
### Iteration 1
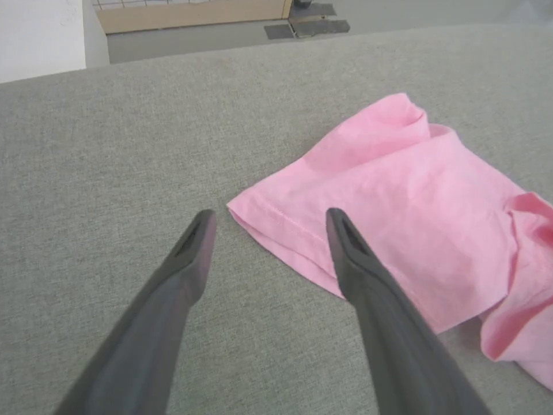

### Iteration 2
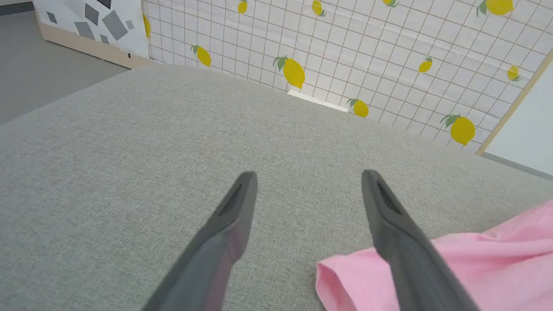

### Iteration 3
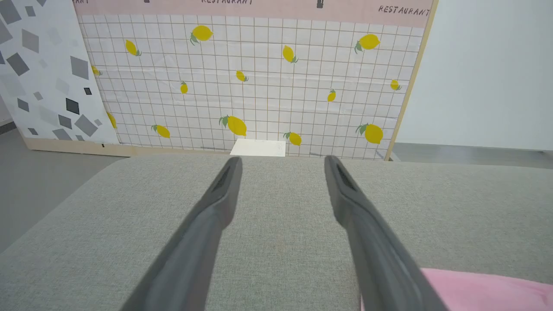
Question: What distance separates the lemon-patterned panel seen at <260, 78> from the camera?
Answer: 79.9 centimetres, roughly.

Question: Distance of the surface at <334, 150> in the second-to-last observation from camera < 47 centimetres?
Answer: yep

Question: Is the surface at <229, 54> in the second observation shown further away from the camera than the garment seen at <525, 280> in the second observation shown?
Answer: yep

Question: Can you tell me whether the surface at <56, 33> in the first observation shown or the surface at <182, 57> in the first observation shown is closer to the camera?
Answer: Looks like the surface at <182, 57> in the first observation shown.

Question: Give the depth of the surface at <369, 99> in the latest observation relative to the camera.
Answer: It's roughly 81.9 centimetres from the lens.

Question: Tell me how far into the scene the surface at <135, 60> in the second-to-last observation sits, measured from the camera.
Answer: The camera is 108.2 centimetres from the surface at <135, 60> in the second-to-last observation.

